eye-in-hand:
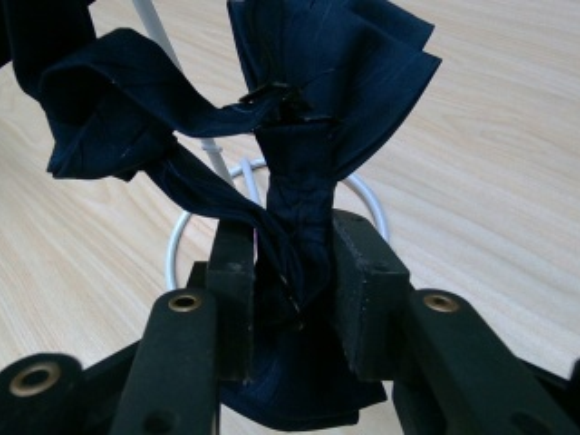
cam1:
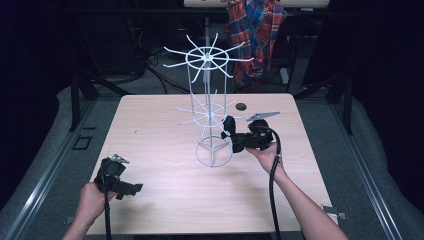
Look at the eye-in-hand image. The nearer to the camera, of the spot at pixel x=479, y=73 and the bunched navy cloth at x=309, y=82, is the bunched navy cloth at x=309, y=82.
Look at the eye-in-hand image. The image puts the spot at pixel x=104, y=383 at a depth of 0.06 m.
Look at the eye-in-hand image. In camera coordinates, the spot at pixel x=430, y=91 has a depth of 0.29 m.
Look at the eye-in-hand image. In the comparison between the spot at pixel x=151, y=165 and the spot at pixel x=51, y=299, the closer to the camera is the spot at pixel x=151, y=165.
